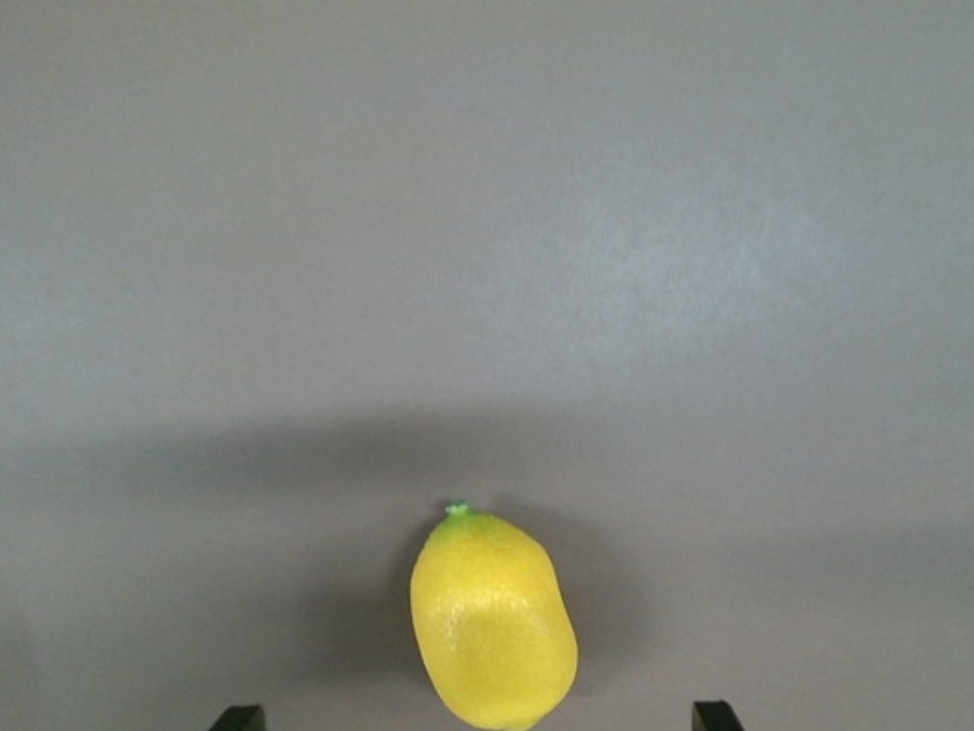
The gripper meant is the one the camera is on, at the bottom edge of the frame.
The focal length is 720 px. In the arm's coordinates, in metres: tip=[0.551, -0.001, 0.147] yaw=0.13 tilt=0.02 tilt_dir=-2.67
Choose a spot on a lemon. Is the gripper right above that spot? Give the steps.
Lemon: at (497, 644)
Where the gripper would land: (502, 579)
Offset right in the image ~ -0.002 m
Offset up in the image ~ -0.023 m
Image right, in the arm's axes = (cos(yaw), sin(yaw)) = (cos(0.13), sin(0.13)) = (0.992, 0.130)
Image up, in the arm's axes = (-sin(yaw), cos(yaw)) = (-0.130, 0.992)
Move = offset right * image right + offset up * image up = -0.002 * (0.992, 0.130) + (-0.023) * (-0.130, 0.992) = (0.001, -0.023) m
New position = tip + move = (0.551, -0.001) + (0.001, -0.023) = (0.552, -0.024) m
Distance to move = sqrt(0.001**2 + (-0.023)**2) = 0.023 m
Lined up (within 0.02 m)? 0.023 >= 0.02, so no
